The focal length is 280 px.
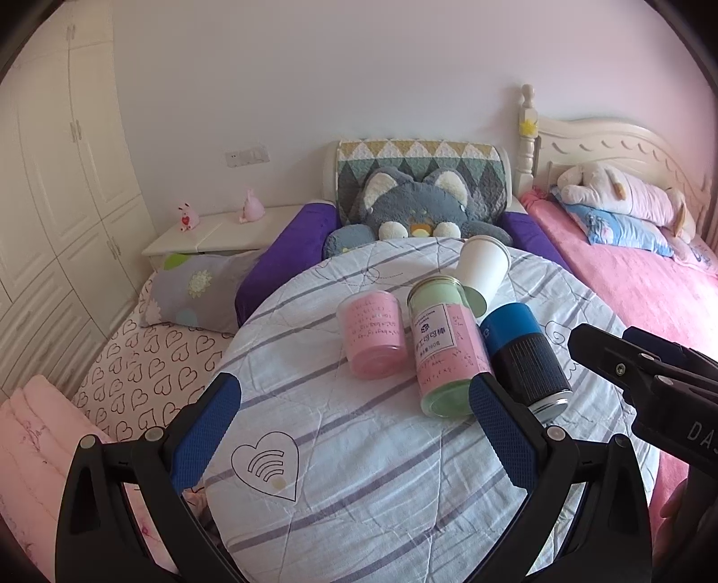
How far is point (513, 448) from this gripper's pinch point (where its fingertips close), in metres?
0.083

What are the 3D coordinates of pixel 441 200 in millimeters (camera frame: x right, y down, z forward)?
(298, -317, 859)

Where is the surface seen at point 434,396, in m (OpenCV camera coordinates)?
(0.063, 0.079, 0.200)

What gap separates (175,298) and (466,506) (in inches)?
45.71

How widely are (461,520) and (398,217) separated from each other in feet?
2.831

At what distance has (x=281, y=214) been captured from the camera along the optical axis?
4.146ft

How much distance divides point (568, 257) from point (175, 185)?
6.512 ft

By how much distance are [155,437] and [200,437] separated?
0.016m

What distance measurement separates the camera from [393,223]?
887mm

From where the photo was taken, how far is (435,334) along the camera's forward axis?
22.8 centimetres

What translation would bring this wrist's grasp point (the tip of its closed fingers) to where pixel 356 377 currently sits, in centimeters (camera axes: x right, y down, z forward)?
(0.4, 4.7, 13.7)

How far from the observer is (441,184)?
2.842 feet

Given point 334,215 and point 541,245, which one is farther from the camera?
point 334,215

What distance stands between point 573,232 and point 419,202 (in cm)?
60.3

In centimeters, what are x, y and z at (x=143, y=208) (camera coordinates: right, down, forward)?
(-145.7, -60.0, 145.0)

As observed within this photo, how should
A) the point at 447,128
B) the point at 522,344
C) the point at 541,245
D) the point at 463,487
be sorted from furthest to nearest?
the point at 447,128 → the point at 541,245 → the point at 522,344 → the point at 463,487

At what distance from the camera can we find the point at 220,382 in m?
0.095

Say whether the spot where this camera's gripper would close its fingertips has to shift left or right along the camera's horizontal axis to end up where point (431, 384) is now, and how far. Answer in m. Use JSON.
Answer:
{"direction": "right", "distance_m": 0.061}

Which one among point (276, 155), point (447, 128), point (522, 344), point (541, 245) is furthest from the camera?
point (276, 155)

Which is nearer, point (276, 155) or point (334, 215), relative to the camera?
point (334, 215)

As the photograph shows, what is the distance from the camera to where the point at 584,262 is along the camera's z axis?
62.4 centimetres

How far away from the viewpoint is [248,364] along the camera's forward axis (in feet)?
0.947

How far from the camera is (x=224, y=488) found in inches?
7.05

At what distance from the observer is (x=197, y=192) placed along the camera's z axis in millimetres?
1370

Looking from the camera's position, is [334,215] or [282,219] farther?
[282,219]

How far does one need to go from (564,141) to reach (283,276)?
1.284 meters

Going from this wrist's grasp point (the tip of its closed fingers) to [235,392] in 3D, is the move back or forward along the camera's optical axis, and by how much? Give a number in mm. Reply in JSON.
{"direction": "back", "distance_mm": 29}
